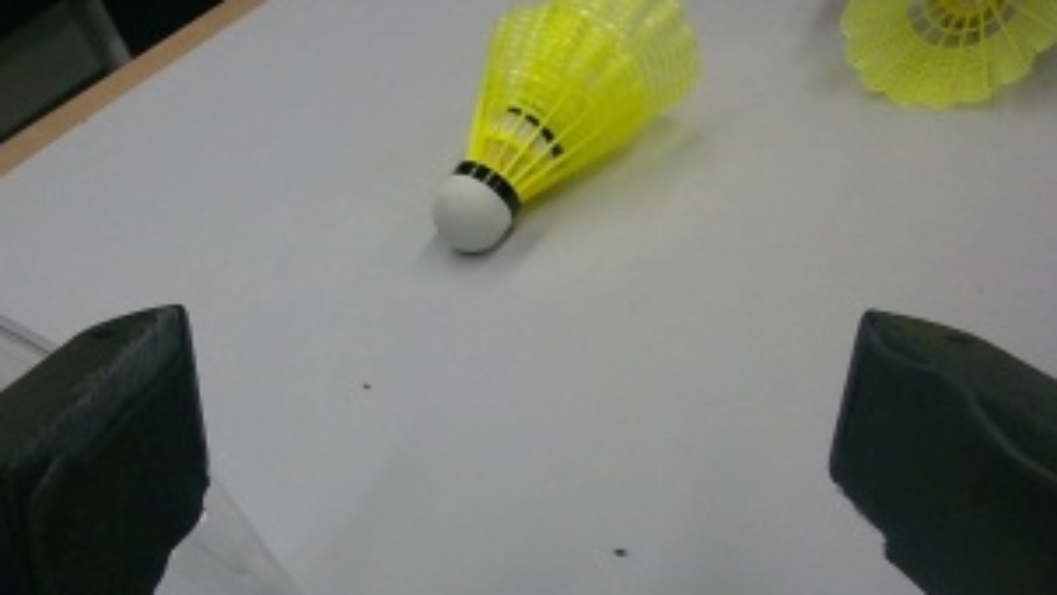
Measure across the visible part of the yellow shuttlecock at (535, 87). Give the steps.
True size ~ 5.9 cm
Edge pixels: (493, 33), (594, 163)
Size in the image = sqrt((594 - 493)**2 + (163 - 33)**2) = 165 px
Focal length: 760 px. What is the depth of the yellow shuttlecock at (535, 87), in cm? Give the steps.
Distance from the camera = focal length * true size / size in the image = 760 * 5.9 / 165 = 27.2 cm
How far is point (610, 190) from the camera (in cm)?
27.6
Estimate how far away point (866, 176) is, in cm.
25.2
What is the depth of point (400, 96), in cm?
36.6
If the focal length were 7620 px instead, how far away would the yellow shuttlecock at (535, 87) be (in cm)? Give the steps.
Distance from the camera = focal length * true size / size in the image = 7620 * 5.9 / 165 = 272.5 cm
